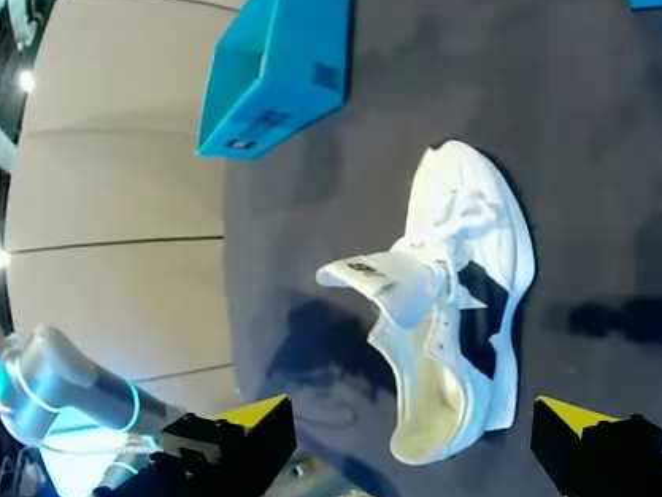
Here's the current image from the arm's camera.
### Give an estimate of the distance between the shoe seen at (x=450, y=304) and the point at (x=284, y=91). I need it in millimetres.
373 millimetres

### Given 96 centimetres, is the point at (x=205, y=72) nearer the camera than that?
No

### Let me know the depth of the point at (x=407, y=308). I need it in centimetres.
19.3 centimetres

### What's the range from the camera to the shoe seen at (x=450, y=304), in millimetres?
226 millimetres

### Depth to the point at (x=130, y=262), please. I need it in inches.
63.7 inches

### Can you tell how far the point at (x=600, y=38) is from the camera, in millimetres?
184 millimetres

